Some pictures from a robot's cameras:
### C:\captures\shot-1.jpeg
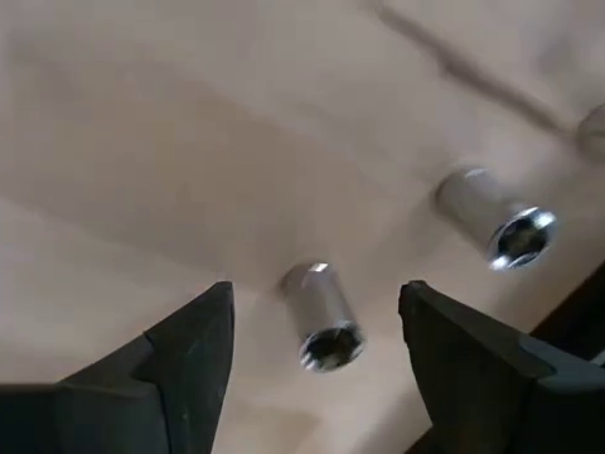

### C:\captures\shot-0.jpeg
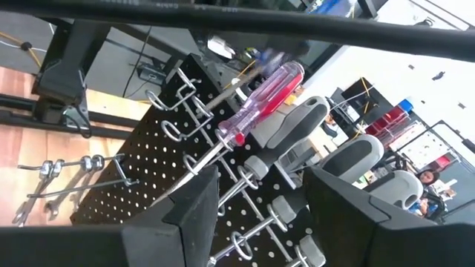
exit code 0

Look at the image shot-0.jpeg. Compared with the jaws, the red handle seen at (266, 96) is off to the right.
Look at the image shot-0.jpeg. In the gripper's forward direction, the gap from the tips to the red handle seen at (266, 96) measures 5.4 inches.
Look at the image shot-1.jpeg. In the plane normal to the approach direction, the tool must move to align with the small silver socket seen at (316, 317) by 0.1 inches left and 0.2 inches down.
